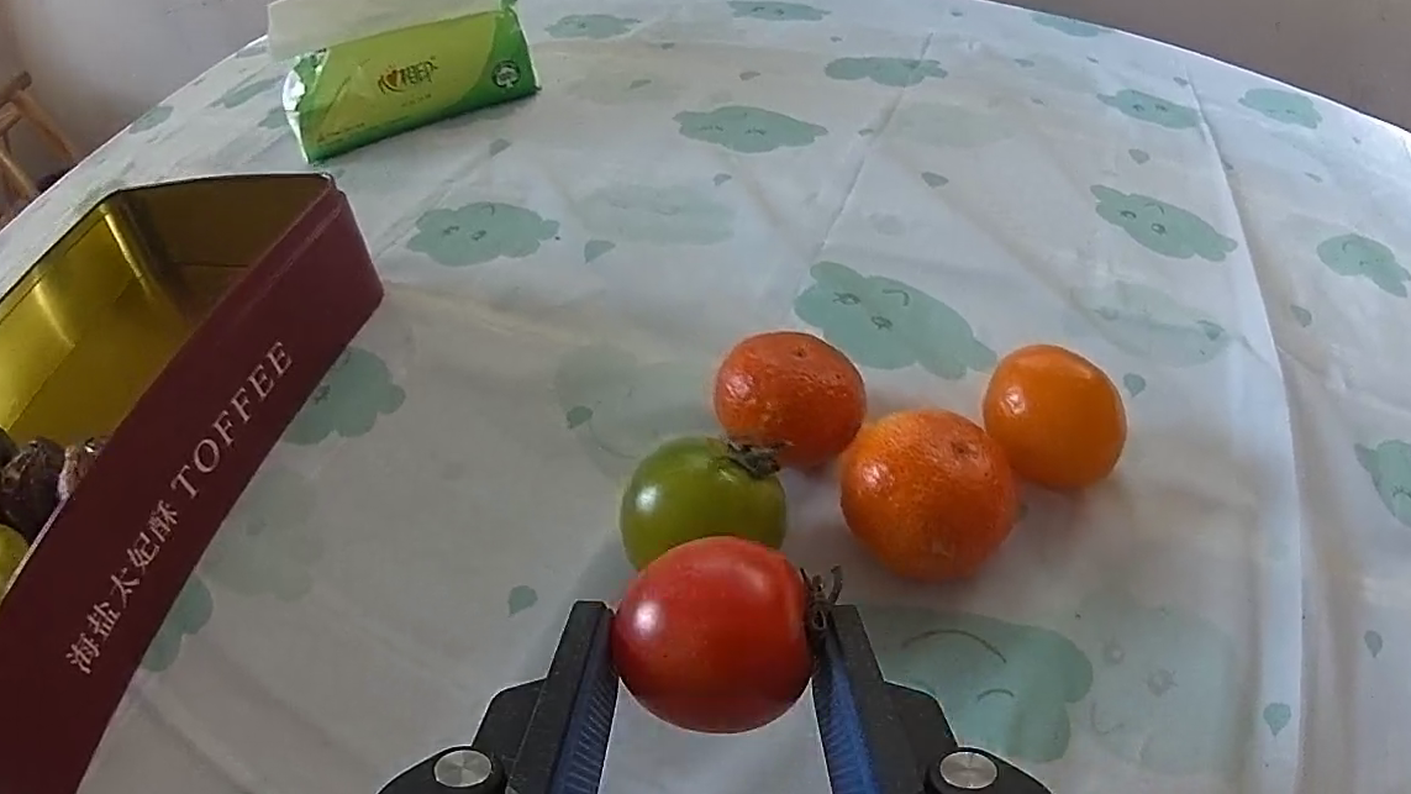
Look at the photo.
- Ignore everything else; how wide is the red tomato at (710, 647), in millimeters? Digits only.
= 29
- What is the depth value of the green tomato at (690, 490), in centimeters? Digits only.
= 15.9
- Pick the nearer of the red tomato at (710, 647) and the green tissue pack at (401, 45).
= red tomato
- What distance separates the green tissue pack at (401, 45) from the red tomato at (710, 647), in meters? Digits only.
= 0.362
